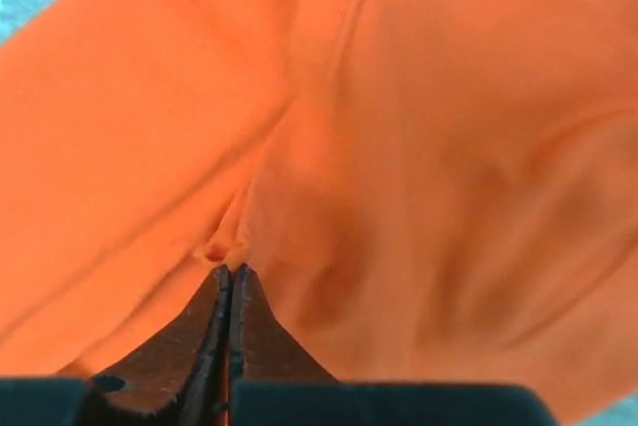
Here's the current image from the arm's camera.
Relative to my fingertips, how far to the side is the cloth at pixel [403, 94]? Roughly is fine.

Roughly 2 in right.

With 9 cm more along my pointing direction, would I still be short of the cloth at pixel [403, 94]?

Nope

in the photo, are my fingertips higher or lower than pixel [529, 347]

In the photo, the fingertips appear higher than pixel [529, 347].

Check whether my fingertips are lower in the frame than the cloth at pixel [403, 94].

Yep.

